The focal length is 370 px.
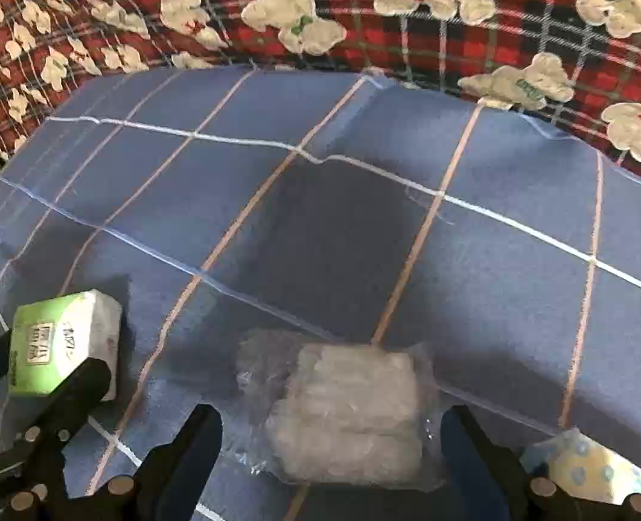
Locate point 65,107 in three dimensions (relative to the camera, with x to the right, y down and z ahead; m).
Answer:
(-0.303, -0.196, 0.342)

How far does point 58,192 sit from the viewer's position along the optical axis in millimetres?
246

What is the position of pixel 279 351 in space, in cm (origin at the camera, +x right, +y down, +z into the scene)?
(-1.7, 3.6, 14.6)

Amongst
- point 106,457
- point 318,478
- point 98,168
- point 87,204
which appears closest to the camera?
point 318,478

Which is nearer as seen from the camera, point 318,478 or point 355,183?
point 318,478

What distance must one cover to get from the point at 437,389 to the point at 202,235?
0.454 feet

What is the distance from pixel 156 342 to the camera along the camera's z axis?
16.0 cm

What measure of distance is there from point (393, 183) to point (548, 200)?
3.48 inches

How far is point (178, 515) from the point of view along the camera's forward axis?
0.068 metres

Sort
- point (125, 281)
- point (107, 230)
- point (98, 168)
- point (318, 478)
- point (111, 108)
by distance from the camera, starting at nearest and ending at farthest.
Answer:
point (318, 478)
point (125, 281)
point (107, 230)
point (98, 168)
point (111, 108)

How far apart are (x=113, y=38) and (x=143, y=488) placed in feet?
1.402

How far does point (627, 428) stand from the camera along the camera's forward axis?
0.111 m

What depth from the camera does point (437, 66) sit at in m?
0.212

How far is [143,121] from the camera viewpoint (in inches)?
10.65

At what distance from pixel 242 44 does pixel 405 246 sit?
215 millimetres

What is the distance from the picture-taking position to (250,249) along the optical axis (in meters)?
0.182

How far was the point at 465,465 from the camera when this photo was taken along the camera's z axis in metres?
0.084

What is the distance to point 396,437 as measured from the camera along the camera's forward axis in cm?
11.7

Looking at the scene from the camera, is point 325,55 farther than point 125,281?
Yes

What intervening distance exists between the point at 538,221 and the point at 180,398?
0.196m

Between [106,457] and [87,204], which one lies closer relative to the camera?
[106,457]

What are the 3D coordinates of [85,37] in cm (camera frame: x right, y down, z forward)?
(-27.7, -27.9, 31.8)

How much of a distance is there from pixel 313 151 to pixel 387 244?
77 millimetres
